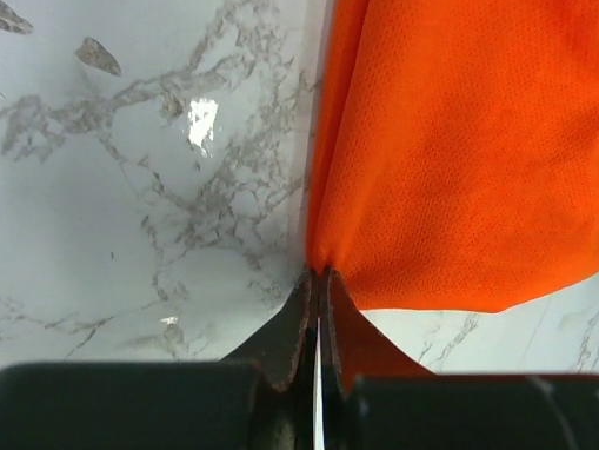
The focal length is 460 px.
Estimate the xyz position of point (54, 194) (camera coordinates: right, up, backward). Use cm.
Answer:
(-5.6, 0.7, -10.8)

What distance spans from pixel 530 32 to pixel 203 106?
0.352 ft

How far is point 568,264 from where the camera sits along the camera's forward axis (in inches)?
7.26

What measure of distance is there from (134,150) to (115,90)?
0.014 m

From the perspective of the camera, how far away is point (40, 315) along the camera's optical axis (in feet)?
0.385

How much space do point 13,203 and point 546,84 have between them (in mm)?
161

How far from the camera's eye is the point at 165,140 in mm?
114

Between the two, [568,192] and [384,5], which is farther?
[568,192]

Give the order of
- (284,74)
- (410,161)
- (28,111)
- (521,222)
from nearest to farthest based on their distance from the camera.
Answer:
1. (28,111)
2. (284,74)
3. (410,161)
4. (521,222)

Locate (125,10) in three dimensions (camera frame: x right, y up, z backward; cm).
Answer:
(-3.7, 4.6, -9.9)

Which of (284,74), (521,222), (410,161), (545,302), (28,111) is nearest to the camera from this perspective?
(28,111)

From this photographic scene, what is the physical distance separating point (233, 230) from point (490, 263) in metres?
0.097

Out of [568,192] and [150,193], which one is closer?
[150,193]

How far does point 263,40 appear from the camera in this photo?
0.376ft

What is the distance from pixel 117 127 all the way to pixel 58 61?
0.057 feet

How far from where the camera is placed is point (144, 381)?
34 mm

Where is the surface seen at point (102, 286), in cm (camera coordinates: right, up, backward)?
(-5.1, -1.6, -12.2)

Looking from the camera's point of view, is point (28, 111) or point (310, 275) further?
point (310, 275)

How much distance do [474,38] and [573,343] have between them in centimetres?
21.0

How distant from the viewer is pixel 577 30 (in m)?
0.147

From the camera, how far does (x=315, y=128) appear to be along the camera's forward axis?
0.431 ft

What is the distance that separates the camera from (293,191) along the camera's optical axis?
136 mm

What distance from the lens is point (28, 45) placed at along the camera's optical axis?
0.311 feet
